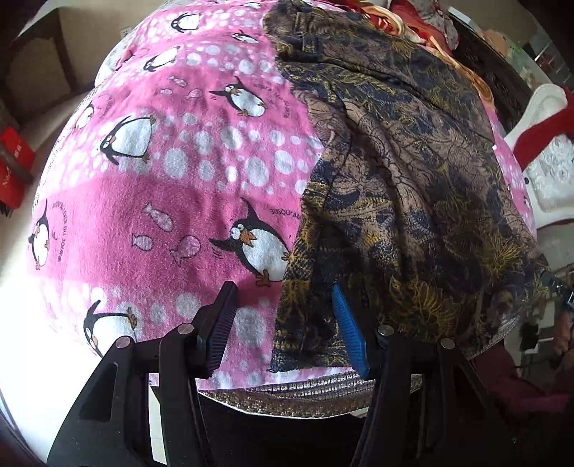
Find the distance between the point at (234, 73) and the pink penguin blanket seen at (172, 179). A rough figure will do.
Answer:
14 cm
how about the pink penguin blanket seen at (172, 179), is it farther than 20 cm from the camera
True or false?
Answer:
False
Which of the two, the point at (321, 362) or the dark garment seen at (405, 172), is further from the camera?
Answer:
The dark garment seen at (405, 172)
